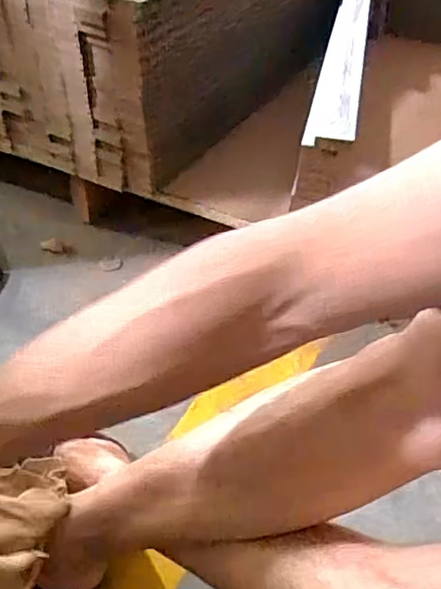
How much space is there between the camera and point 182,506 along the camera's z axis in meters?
0.437

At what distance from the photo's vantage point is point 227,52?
1030mm

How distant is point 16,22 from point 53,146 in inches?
7.05

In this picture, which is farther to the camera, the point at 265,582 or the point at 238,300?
the point at 265,582

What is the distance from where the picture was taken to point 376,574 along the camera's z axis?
0.367m

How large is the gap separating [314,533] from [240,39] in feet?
2.815

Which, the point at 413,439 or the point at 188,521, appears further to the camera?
the point at 188,521

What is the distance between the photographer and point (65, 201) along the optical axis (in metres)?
1.024

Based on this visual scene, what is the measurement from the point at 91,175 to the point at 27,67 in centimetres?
17.7

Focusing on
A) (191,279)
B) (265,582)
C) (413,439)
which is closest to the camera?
(191,279)

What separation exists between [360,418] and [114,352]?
0.171 meters

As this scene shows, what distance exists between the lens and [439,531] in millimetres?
674

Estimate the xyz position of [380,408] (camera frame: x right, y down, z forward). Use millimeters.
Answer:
(96, 70, 366)

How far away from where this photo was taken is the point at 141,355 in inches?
11.25

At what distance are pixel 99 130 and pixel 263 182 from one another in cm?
59.8

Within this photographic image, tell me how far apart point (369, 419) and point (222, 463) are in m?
0.110

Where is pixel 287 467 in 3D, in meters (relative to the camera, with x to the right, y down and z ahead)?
(0.045, 0.119, 0.401)

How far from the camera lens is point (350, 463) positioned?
38.4cm

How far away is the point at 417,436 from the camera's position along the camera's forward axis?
35.4cm

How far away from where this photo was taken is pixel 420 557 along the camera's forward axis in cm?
37.0

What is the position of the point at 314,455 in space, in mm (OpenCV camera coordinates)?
(62, 108, 393)

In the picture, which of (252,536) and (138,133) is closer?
(252,536)

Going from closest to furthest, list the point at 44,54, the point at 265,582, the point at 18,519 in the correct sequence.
the point at 265,582, the point at 18,519, the point at 44,54
